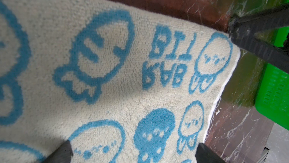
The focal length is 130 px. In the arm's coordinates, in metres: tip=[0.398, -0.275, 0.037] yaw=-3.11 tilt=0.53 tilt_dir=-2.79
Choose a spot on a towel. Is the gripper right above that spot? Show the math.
Towel: at (109, 92)
Spot straight below the gripper: (120, 134)
Error right in the image ≈ -0.008 m
Error up in the image ≈ 0.039 m
Image right, in the arm's axes = (cos(yaw), sin(yaw)) = (cos(-3.11), sin(-3.11)) = (-1.000, -0.032)
Image up, in the arm's axes = (-sin(yaw), cos(yaw)) = (0.032, -1.000)
Move = error right * image right + error up * image up = -0.008 * (-1.000, -0.032) + 0.039 * (0.032, -1.000) = (0.009, -0.039) m
New position = tip + move = (0.398, -0.275) + (0.009, -0.039) = (0.407, -0.314) m
Length of the move = sqrt(0.009^2 + (-0.039)^2) = 0.040 m
Lined up (within 0.02 m)? 0.040 >= 0.02, so no
